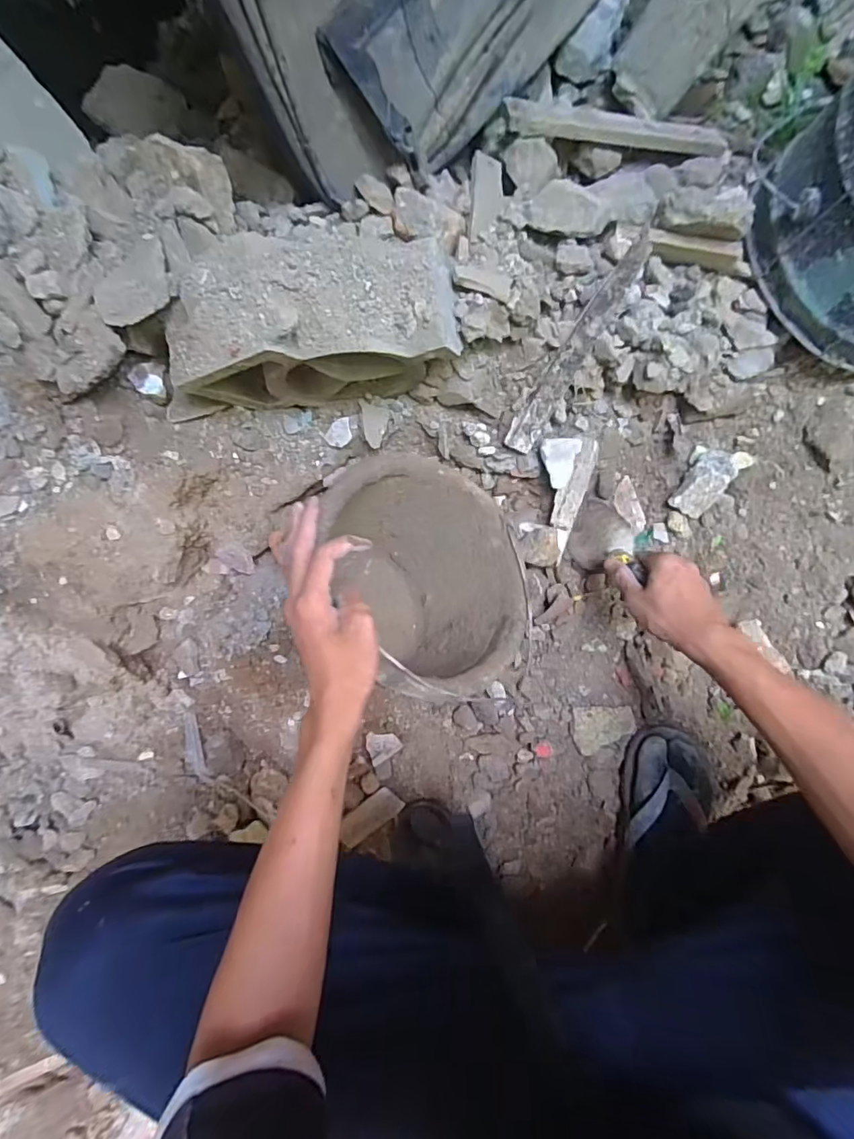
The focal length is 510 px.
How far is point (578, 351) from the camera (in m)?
0.570
